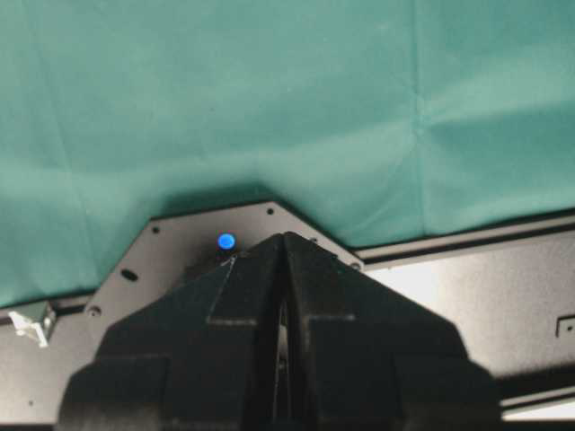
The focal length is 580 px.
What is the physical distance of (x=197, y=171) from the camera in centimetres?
37.2

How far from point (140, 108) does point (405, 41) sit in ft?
0.545

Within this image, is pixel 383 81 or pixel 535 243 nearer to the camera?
pixel 383 81

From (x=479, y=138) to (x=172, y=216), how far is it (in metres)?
0.209

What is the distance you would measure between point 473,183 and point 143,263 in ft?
0.756

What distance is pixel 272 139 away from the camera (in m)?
0.371

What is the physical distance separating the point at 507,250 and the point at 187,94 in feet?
0.837

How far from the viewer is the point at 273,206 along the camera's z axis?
374 mm

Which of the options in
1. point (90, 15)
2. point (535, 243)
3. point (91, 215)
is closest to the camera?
point (90, 15)

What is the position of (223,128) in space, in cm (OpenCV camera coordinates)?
(-3.8, -5.9, 36.4)

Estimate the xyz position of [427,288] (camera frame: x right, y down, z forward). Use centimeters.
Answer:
(10.6, 4.8, 43.3)

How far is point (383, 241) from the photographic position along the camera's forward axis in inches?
16.21

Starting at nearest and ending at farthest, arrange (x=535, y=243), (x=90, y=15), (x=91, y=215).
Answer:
1. (x=90, y=15)
2. (x=91, y=215)
3. (x=535, y=243)

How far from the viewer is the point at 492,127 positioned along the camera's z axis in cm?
38.9

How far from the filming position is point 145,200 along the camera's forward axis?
14.78 inches

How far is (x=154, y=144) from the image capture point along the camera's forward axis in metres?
0.361

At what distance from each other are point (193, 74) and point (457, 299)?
25.4 cm

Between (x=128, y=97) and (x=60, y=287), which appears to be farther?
(x=60, y=287)

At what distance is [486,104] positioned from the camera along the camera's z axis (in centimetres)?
38.1

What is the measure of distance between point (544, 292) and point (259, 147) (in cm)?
25.2

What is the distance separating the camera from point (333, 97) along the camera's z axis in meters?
0.365

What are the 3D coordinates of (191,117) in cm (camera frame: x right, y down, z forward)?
(-5.6, -6.6, 35.8)
